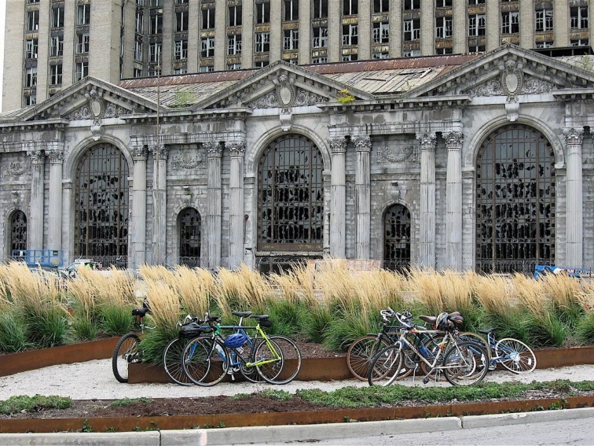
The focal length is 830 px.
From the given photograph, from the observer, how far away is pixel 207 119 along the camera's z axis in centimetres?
4764

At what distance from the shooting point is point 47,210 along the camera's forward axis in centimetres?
5172

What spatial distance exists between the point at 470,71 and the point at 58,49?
49199 mm

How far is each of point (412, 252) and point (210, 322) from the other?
96.5 feet

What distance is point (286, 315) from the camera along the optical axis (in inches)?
752

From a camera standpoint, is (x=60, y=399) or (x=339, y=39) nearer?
(x=60, y=399)

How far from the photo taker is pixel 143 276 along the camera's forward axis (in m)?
20.6

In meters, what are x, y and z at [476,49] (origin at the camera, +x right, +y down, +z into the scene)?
(15.33, -14.82, 70.82)

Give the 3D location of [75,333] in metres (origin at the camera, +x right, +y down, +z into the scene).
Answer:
(-4.97, 2.47, 18.67)

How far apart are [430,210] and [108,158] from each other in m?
20.6

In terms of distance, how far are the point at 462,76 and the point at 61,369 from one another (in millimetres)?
30862

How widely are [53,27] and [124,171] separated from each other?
34853mm

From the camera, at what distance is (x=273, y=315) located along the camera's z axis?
747 inches

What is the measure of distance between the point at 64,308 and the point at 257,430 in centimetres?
858

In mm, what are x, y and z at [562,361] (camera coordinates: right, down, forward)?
(5530, 2884, 17284)

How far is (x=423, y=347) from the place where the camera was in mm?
15614

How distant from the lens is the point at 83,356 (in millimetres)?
17960

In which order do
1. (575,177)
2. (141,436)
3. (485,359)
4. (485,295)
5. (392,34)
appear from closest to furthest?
(141,436), (485,359), (485,295), (575,177), (392,34)

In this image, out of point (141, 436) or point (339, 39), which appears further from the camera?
point (339, 39)

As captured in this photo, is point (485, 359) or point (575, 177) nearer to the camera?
point (485, 359)

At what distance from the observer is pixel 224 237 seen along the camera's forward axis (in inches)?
1867

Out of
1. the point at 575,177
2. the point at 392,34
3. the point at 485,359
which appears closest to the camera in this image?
the point at 485,359

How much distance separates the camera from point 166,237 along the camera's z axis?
161 ft
